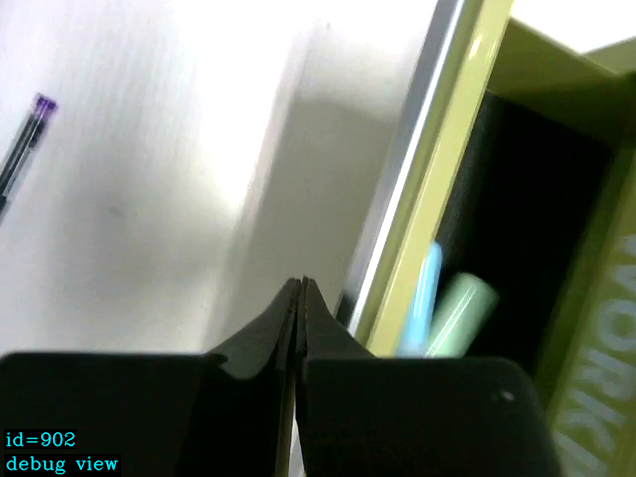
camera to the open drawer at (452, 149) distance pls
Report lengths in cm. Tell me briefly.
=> Estimated at 11.8 centimetres.
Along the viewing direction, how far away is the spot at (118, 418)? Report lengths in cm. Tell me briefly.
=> Somewhere near 3.1 centimetres.
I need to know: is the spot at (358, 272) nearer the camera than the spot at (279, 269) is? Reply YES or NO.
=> YES
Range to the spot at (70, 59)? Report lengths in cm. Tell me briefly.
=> That's 21.0 centimetres.
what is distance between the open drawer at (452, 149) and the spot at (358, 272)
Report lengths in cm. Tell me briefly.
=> Roughly 4.9 centimetres in a straight line.
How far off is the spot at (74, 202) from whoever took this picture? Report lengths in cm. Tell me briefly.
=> I'd say 22.3 centimetres.
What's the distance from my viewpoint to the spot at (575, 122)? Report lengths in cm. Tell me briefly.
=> I'd estimate 19.5 centimetres.
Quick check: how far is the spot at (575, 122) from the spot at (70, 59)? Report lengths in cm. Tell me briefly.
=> About 27.0 centimetres apart.
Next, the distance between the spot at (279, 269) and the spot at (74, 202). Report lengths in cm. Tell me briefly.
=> I'd say 12.9 centimetres.
